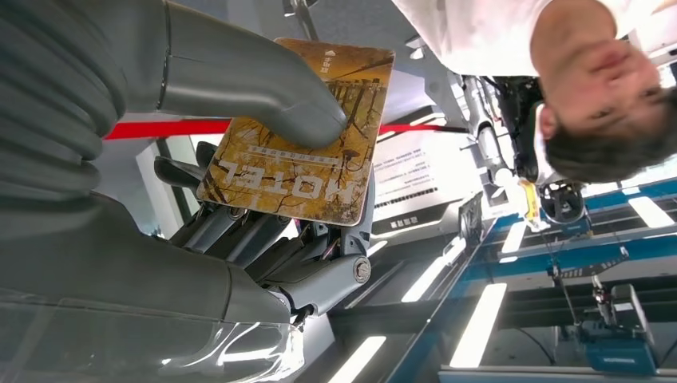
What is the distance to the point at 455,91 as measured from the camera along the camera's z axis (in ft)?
10.541

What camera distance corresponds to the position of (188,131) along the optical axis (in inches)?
43.91

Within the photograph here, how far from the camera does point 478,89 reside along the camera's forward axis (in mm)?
1759
